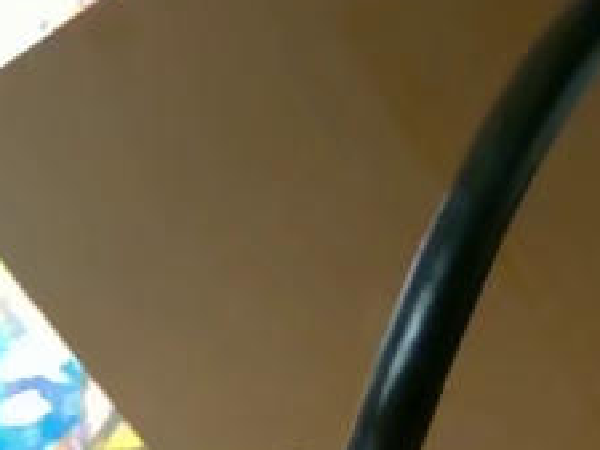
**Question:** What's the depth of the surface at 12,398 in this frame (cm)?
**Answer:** 245.4 cm

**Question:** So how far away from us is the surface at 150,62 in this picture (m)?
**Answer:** 0.811 m

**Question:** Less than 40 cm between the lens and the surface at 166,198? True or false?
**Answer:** false

